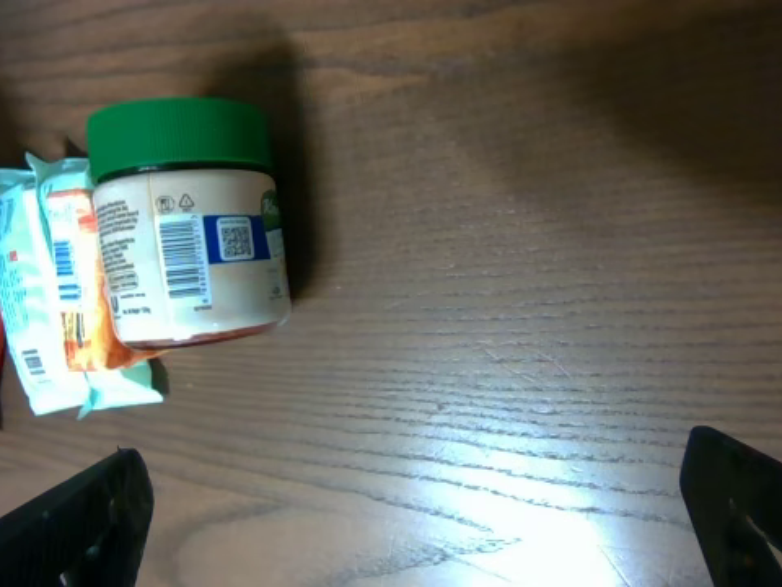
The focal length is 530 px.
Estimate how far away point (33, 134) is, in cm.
28.5
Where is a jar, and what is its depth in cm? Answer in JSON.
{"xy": [184, 196], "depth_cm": 18.0}
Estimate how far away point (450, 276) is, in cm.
20.8
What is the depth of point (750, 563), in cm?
8.1
